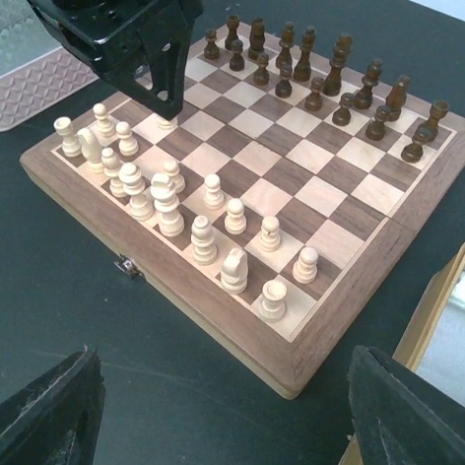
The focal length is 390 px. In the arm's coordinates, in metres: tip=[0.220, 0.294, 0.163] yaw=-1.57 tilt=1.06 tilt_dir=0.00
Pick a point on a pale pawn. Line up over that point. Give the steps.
Pale pawn: pixel (204, 247)
Going straight down, the gripper lands at: (225, 447)
Offset right in the image ≈ -0.013 m
Offset up in the image ≈ 0.109 m
Image right, in the arm's axes = (cos(yaw), sin(yaw)) = (cos(-1.57), sin(-1.57)) = (0.001, -1.000)
Image up, in the arm's axes = (-sin(yaw), cos(yaw)) = (1.000, 0.001)
Move = offset right × image right + offset up × image up = -0.013 × (0.001, -1.000) + 0.109 × (1.000, 0.001) = (0.109, 0.013) m
Target = tip + move = (0.220, 0.294) + (0.109, 0.013) = (0.329, 0.307) m
Distance to move = √(0.109² + 0.013²) = 0.110 m
Lined up before moving (within 0.02 m)? 0.110 ≥ 0.02, so no
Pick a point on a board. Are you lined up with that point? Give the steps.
Board: pixel (342, 191)
Going straight down, the gripper lands at: (225, 447)
Offset right in the image ≈ 0.089 m
Offset up in the image ≈ 0.168 m
Image right, in the arm's axes = (cos(yaw), sin(yaw)) = (cos(-1.57), sin(-1.57)) = (0.001, -1.000)
Image up, in the arm's axes = (-sin(yaw), cos(yaw)) = (1.000, 0.001)
Move = offset right × image right + offset up × image up = 0.089 × (0.001, -1.000) + 0.168 × (1.000, 0.001) = (0.168, -0.089) m
Target = tip + move = (0.220, 0.294) + (0.168, -0.089) = (0.388, 0.205) m
Distance to move = √(0.168² + (-0.089)²) = 0.190 m
Lined up (within 0.02 m)? 0.190 ≥ 0.02, so no
